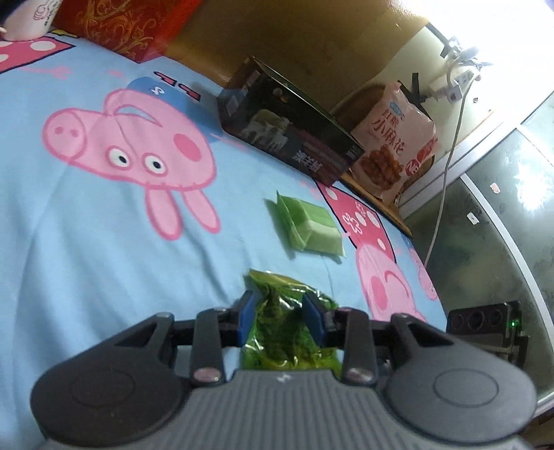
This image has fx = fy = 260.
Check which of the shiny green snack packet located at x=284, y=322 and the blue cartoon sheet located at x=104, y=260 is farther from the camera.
The shiny green snack packet, it's more distant.
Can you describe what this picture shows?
A gripper reaches toward a shiny green package on a tabletop covered with a blue cartoon sheet, with a smaller pale green packet, a dark box and other items further back.
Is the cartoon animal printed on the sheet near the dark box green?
No, the cartoon animal printed on the sheet is pink.
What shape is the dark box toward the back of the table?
It is a long rectangular box.
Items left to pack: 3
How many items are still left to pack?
3 items
